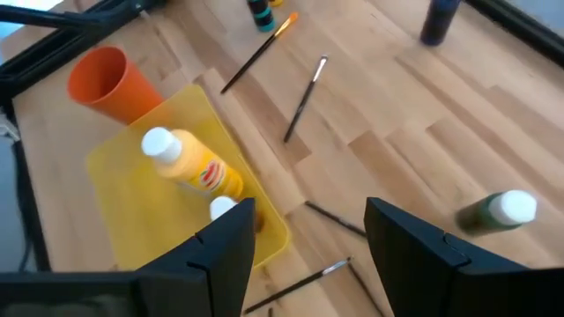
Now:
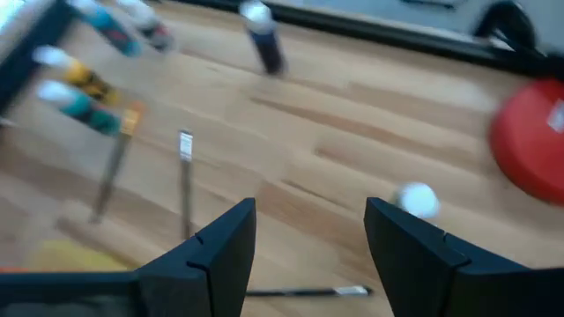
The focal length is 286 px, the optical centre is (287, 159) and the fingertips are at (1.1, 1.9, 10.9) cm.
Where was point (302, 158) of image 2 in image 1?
[413, 129]
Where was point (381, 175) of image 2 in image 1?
[477, 178]
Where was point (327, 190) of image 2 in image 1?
[420, 165]
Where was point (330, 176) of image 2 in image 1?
[429, 155]
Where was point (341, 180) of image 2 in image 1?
[437, 164]
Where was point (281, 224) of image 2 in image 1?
[364, 170]
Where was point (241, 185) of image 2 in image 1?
[348, 123]
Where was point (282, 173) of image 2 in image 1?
[389, 132]
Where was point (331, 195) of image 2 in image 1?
[422, 170]
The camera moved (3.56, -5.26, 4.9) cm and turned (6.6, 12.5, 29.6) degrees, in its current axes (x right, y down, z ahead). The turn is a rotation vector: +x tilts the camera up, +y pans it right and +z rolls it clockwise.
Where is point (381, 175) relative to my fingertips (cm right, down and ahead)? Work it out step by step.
Same point in image 1: (477, 178)
Lens distortion: small
With the camera's turn undone = (477, 178) rotated by (-6.6, -12.5, -29.6) degrees = (394, 135)
Disparity in y = 135 − 175 = -40 px
Pixels from centre = 135 − 159 = -24 px
Depth = (focal length × move down − pixels from centre × move ahead) / disparity = (286 × (-5.26) − (-24) × 4.9) / (-40) = (-1504.36 − (-117.6)) / (-40) = -1386.76 / (-40) = 34.7 cm
Right of the camera = (x − centre x) × depth / focal length = (381 − 287) × 34.7 / 286 = 11.4 cm
Down from the camera = (y − centre y) × depth / focal length = (175 − 159) × 34.7 / 286 = 1.9 cm
From the fingertips = (right, down, depth) − fingertips = (11.4, 1.9, 34.7) − (1.1, 1.9, 10.9) = (10.3, 0.0, 23.8) cm
If I closed now, would that point be between the fingertips? no
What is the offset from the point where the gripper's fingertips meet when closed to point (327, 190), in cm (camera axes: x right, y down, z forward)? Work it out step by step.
Same point in image 1: (420, 165)
Lens distortion: small
With the camera's turn undone = (420, 165) rotated by (-6.6, -12.5, -29.6) degrees = (347, 148)
Disparity in y = 148 − 190 = -42 px
Pixels from centre = 148 − 159 = -11 px
Depth = (focal length × move down − pixels from centre × move ahead) / disparity = (286 × (-5.26) − (-11) × 4.9) / (-42) = (-1504.36 − (-53.9)) / (-42) = -1450.46 / (-42) = 34.5 cm
Right of the camera = (x − centre x) × depth / focal length = (327 − 287) × 34.5 / 286 = 4.8 cm
Down from the camera = (y − centre y) × depth / focal length = (190 − 159) × 34.5 / 286 = 3.7 cm
From the fingertips = (right, down, depth) − fingertips = (4.8, 3.7, 34.5) − (1.1, 1.9, 10.9) = (3.7, 1.8, 23.6) cm
If I closed now, would that point be between the fingertips? no
